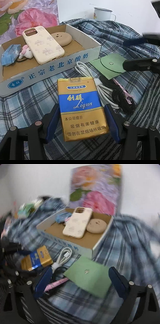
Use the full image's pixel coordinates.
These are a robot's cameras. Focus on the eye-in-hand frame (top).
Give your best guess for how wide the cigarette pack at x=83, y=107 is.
The cigarette pack at x=83, y=107: about 5.0 cm.
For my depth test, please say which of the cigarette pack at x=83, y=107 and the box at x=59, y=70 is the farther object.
The box is farther.
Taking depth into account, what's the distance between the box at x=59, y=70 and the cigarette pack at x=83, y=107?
Close to 9.7 cm.
